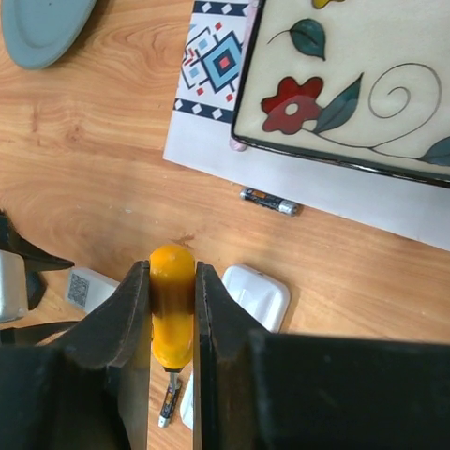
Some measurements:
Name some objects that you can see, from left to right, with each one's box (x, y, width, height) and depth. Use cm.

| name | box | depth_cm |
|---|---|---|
| green plate | [1, 0, 95, 69] | 48.5 |
| black battery | [240, 188, 59, 29] | 27.7 |

